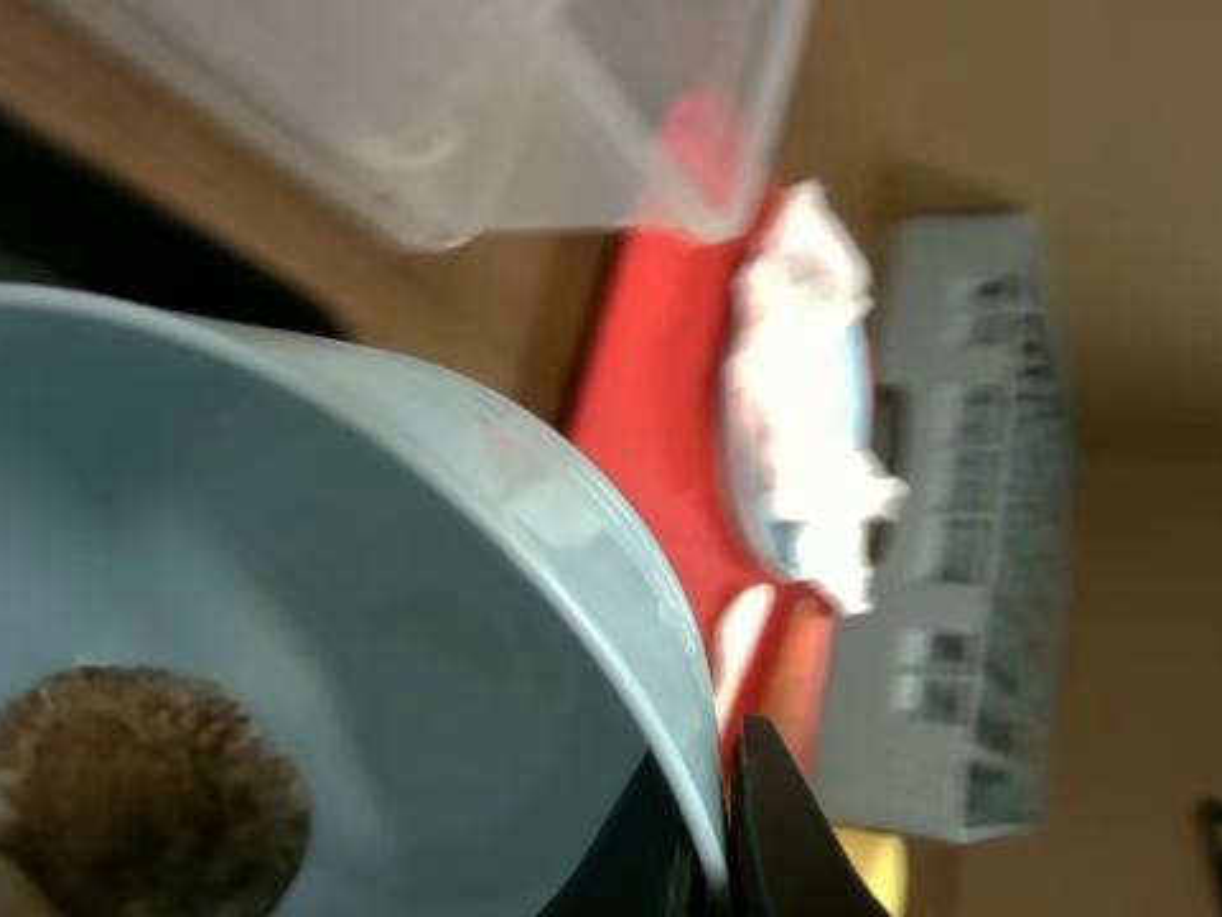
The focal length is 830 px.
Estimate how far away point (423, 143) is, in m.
0.25
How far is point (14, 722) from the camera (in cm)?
11.0
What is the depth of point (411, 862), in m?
0.12
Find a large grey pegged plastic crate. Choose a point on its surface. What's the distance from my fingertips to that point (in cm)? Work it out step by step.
Where the fingertips would meet: at (715, 754), depth ~ 9.5 cm
Large grey pegged plastic crate: at (940, 691), depth ~ 55.3 cm
Forward = object depth - fingertip depth = 55.3 - 9.5 = 45.8 cm
Right of the fingertips ~ 14.6 cm
Down from the fingertips ~ 12.0 cm
Total distance = sqrt(forward**2 + right**2 + down**2) = sqrt(45.8**2 + 14.6**2 + 12.0**2) = 49.5 cm
